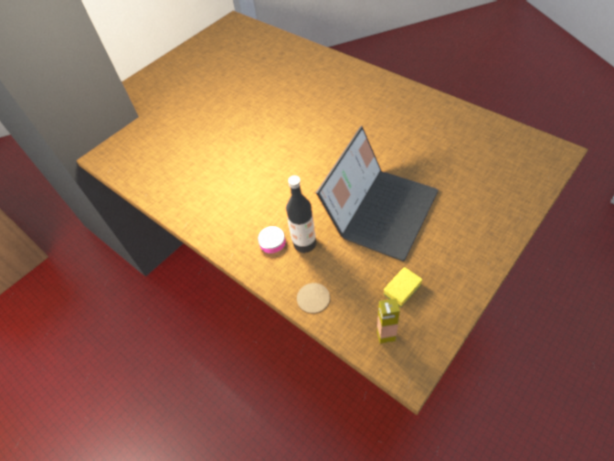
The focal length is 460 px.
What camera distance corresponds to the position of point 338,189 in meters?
1.43

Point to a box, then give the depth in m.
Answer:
(387, 320), 1.142 m

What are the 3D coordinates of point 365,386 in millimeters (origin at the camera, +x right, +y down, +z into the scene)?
(260, 684, 2009)

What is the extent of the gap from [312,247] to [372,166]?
0.36 metres

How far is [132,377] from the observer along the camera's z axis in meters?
2.14

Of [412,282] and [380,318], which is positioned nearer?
[380,318]

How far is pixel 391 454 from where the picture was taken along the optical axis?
1.84 metres

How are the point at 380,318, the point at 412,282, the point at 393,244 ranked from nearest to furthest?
the point at 380,318, the point at 412,282, the point at 393,244

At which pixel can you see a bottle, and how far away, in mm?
[300, 218], 1314 mm

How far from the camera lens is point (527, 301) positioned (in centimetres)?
217.0

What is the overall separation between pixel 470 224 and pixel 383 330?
51.1cm

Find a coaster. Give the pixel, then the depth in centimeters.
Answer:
(312, 297), 135.8 centimeters

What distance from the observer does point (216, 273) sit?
243.4 centimetres

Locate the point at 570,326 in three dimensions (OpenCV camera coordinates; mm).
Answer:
(1214, 443, 2075)

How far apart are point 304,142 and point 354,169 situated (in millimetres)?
347

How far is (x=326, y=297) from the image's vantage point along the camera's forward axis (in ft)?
4.44

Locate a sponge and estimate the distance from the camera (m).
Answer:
[403, 286], 1.320 m

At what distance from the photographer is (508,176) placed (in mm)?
1566

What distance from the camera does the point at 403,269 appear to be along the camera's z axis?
135.4 cm

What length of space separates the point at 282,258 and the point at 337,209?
0.23m

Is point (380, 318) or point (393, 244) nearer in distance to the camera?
point (380, 318)
